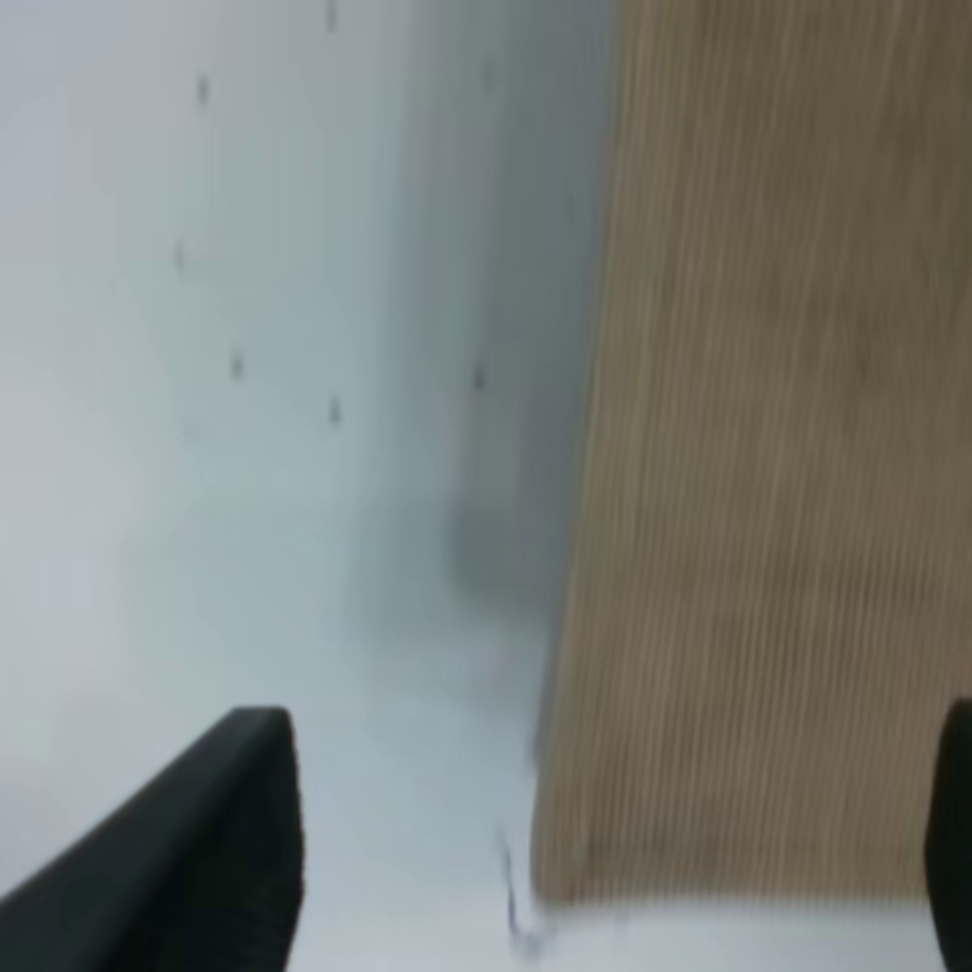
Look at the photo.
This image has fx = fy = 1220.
**Is the gripper to the left of the spot located at (877, 444) in the image?**
yes

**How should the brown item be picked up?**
Grip it gently by an edge and lift it slowly, since it may be flexible.

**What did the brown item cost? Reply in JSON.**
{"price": null, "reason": "can't tell from the photo"}

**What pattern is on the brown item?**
It has fine, closely spaced parallel lines running along it.

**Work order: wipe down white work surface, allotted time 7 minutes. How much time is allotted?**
The allotted time is 7 minutes.

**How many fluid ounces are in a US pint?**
There are 16 US fluid ounces in a US pint.

